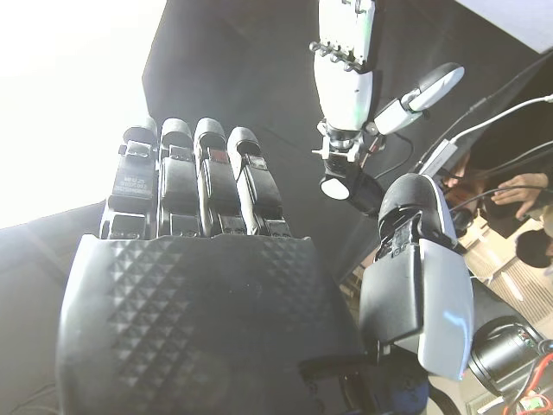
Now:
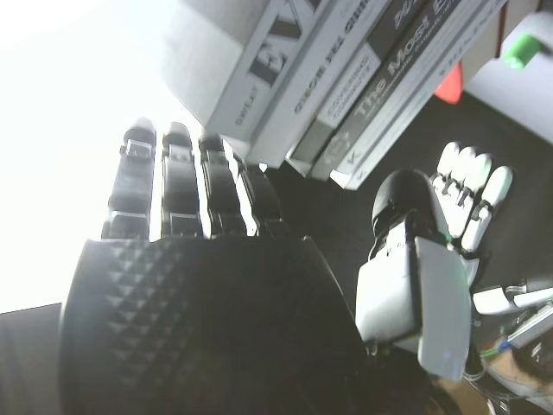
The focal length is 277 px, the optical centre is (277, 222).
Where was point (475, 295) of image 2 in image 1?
[377, 118]
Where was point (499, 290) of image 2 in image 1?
[395, 102]
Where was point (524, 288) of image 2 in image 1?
[415, 92]
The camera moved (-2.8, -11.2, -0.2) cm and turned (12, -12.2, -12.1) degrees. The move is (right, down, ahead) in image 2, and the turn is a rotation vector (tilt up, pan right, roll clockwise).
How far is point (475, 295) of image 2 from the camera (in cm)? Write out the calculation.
Match in image 1: (377, 118)
Lens distortion: too large to triangulate
Depth ≈ 32.4 cm
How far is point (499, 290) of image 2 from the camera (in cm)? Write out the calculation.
Match in image 1: (395, 102)
Lens distortion: too large to triangulate
Depth ≈ 29.6 cm
